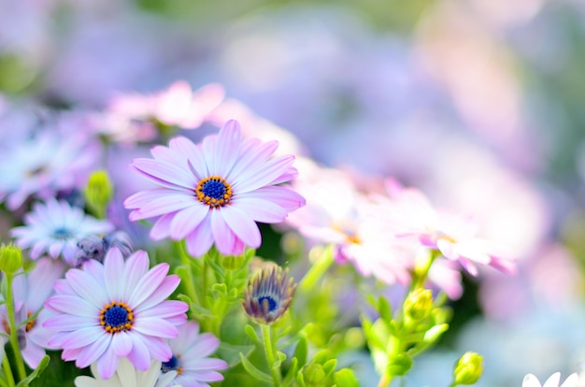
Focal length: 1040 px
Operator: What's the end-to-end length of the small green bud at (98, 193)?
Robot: Roughly 0.018 m.
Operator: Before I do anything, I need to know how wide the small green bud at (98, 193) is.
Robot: Roughly 0.011 m.
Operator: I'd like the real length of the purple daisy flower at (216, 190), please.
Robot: Roughly 0.055 m.
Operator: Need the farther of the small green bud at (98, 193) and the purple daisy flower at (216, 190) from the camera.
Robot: The small green bud.
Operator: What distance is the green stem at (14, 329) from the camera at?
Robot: Roughly 0.334 m.
